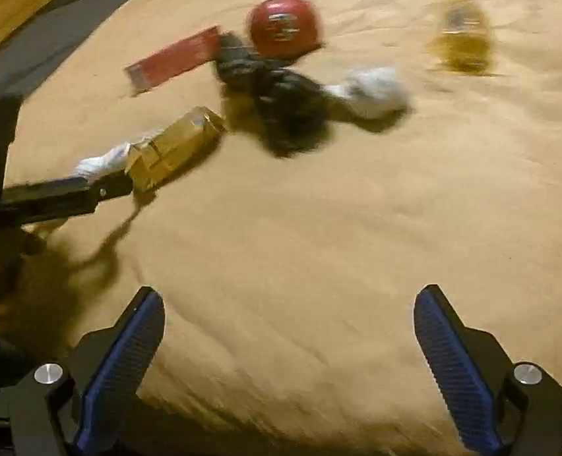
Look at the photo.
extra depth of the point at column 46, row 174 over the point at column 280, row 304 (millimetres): 192
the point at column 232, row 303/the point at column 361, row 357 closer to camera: point at column 361, row 357
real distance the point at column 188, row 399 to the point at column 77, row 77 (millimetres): 631
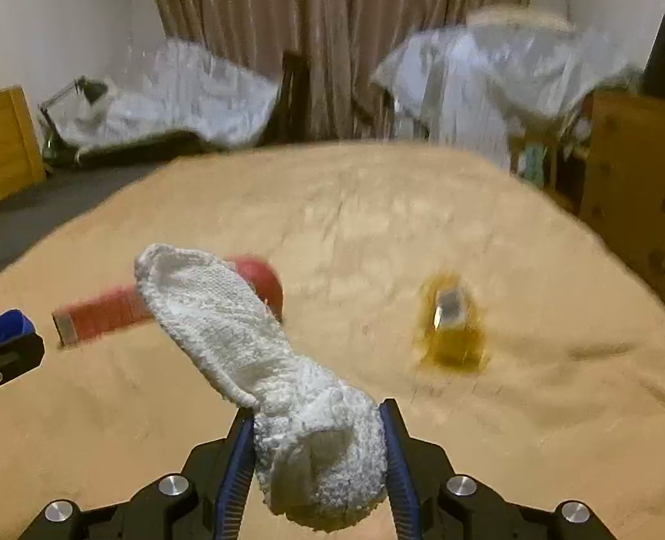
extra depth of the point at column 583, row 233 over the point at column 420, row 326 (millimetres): 190
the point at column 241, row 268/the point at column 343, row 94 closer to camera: point at column 241, row 268
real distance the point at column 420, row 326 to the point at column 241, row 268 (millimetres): 168
